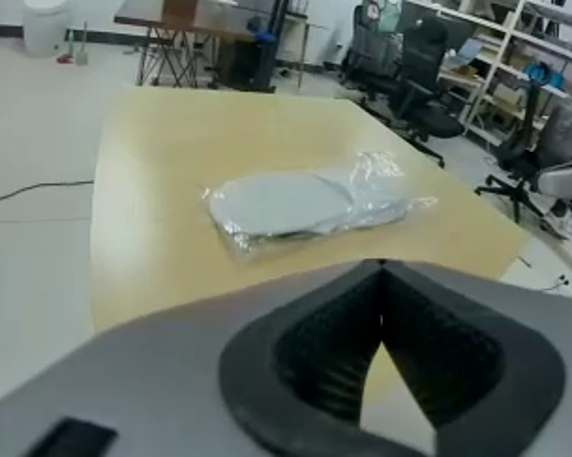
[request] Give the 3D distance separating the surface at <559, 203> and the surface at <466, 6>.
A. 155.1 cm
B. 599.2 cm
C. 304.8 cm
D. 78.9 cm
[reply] C
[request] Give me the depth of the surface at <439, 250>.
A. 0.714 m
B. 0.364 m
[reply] B
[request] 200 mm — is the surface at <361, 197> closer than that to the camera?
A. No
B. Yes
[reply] A
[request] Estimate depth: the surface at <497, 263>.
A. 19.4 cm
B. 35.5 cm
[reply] B
